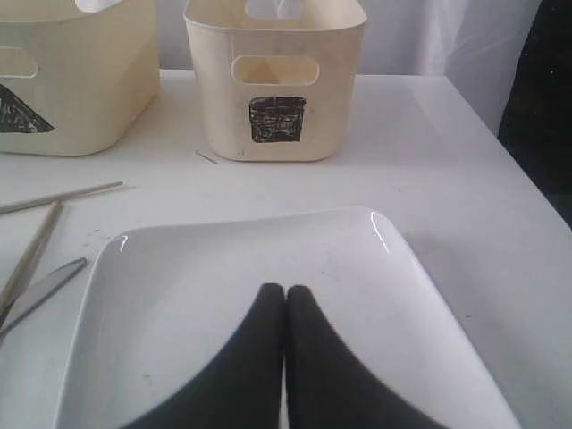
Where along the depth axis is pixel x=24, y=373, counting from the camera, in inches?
It's about 11 inches away.
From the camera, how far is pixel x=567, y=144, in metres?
The camera is 2.04 metres from pixel x=567, y=144.
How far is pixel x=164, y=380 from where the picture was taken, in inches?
11 inches or so.
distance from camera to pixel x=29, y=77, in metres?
Maybe 0.43 metres.
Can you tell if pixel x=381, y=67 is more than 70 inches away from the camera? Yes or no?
no
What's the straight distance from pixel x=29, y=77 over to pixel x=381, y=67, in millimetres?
About 569 millimetres.
